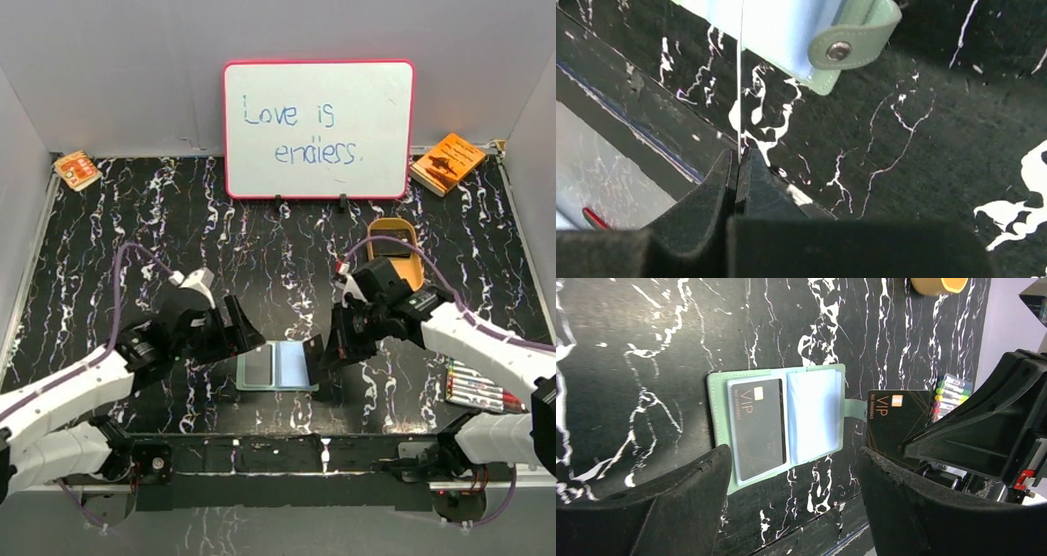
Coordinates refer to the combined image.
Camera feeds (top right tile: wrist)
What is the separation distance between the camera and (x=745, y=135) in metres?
0.279

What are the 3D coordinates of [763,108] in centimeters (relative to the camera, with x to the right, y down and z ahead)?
(-2.4, -1.8, 25.6)

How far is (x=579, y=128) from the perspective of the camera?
16.98 inches

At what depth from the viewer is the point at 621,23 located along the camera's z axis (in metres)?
0.287

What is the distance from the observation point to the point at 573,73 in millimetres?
373

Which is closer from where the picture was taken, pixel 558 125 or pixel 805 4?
pixel 805 4

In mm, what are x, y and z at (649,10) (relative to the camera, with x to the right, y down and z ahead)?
(-100, -84, 264)

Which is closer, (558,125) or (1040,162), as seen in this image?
(1040,162)

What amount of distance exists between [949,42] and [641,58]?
21.6cm

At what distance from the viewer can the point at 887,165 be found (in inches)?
8.96

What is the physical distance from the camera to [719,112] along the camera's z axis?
0.281 meters

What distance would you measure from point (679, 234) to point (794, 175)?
0.201 m

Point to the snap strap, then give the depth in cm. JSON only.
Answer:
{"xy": [846, 44], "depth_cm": 16.0}

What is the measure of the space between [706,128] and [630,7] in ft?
0.324

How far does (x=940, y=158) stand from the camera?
0.207m

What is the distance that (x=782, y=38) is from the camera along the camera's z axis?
0.681ft

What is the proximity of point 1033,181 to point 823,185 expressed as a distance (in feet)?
0.372

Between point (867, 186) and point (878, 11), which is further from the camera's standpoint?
point (867, 186)
